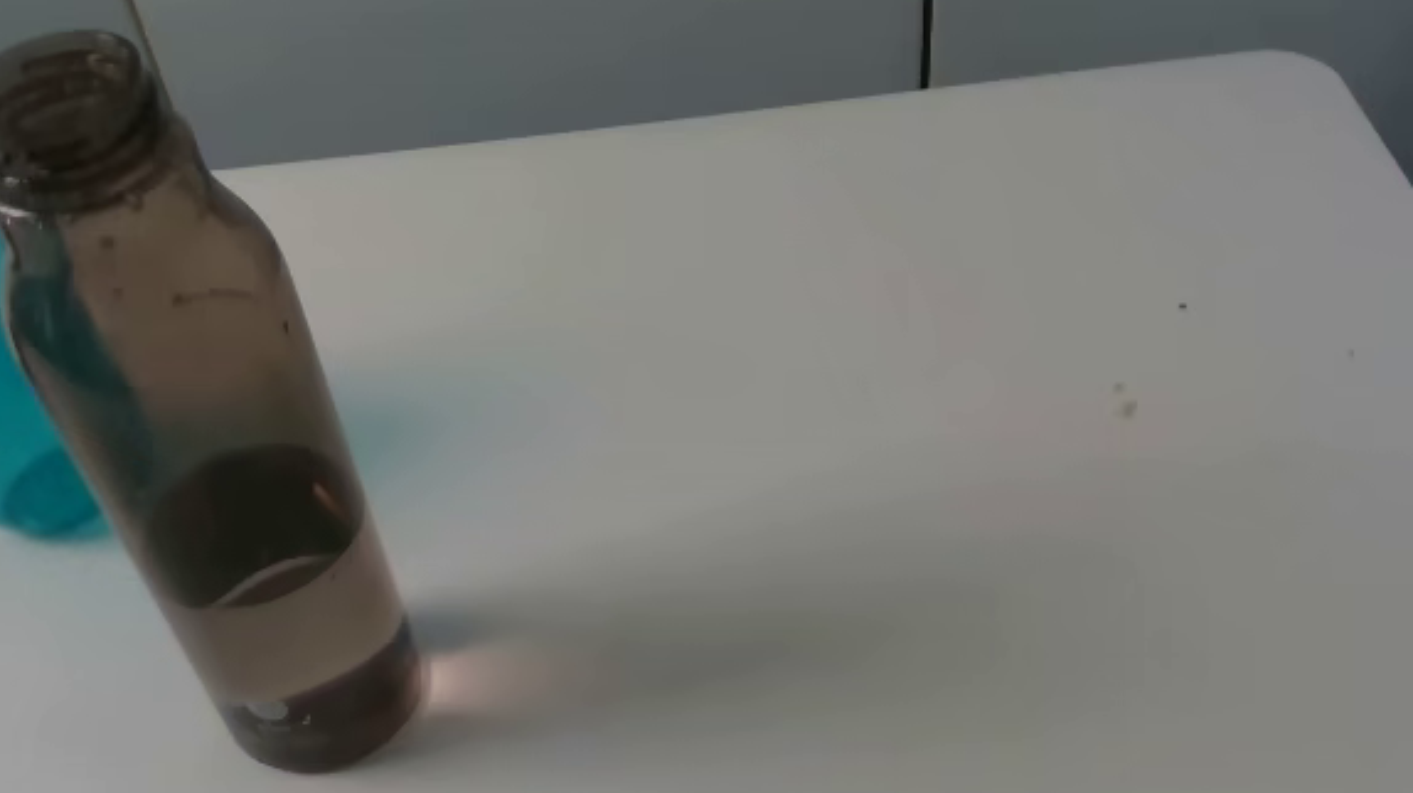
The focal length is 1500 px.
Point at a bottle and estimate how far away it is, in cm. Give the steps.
Pixel: (163, 346)
Edges: (80, 463), (308, 333)
Size in pixels = sqrt((308 - 80)**2 + (463 - 333)**2) = 262 px
Actual size ~ 5.9 cm
Depth = focal length * actual size / size in pixels = 1500 * 5.9 / 262 = 33.8 cm
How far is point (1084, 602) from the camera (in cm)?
46.8
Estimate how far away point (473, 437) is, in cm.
53.4
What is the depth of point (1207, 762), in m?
0.429
